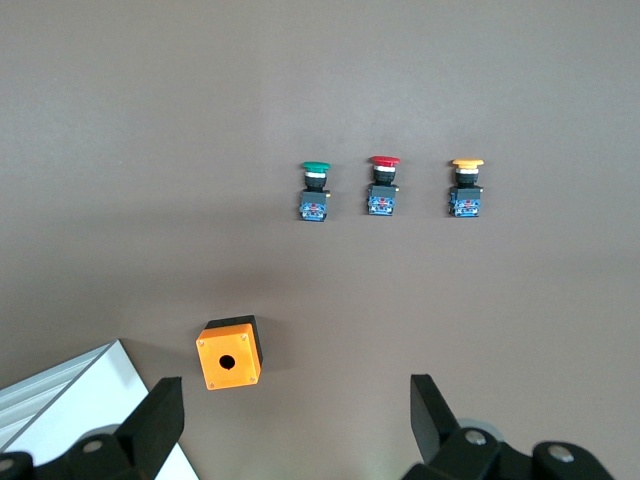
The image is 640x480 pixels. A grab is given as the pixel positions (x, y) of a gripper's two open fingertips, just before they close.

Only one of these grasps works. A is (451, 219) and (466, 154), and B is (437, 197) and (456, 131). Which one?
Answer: A

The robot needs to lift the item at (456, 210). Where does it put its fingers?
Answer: [[443, 188], [483, 188]]

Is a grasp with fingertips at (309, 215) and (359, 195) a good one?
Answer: No

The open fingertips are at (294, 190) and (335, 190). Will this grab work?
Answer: Yes

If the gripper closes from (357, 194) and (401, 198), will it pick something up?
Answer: Yes

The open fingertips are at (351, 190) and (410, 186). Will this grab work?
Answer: Yes

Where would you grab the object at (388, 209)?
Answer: [[361, 183], [401, 187]]

